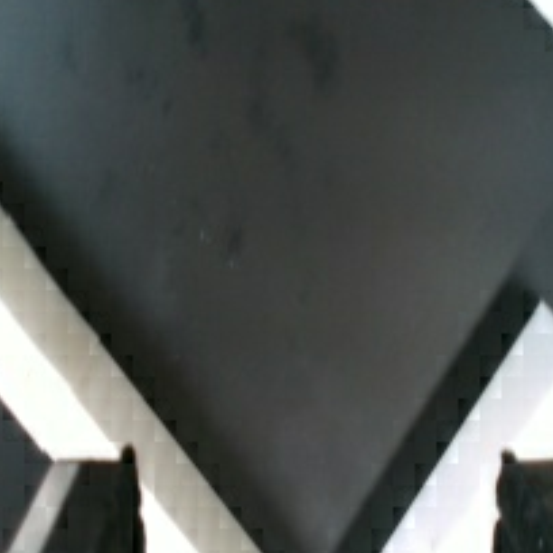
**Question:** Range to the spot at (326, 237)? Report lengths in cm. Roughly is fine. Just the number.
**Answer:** 20

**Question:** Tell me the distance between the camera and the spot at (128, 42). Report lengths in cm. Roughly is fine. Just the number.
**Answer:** 18

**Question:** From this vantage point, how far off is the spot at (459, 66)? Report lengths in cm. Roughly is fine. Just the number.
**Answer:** 18

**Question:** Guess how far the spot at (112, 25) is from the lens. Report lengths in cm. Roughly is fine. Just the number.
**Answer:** 18

